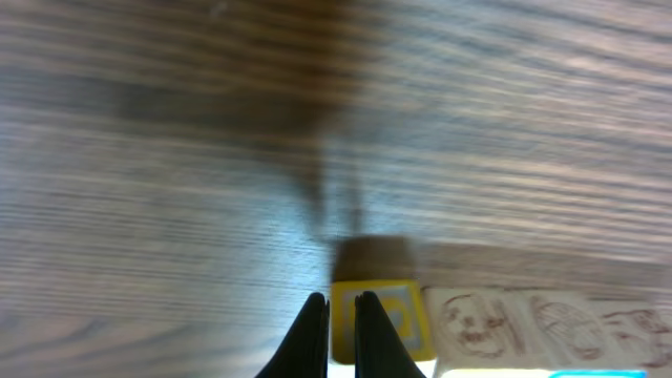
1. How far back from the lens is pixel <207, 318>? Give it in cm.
12.7 cm
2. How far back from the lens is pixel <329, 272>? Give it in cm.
11.5 cm
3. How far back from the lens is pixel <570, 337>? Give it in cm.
10.7 cm
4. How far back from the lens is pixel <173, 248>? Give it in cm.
10.7 cm
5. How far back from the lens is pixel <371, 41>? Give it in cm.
7.5 cm
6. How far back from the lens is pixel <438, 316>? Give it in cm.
10.9 cm
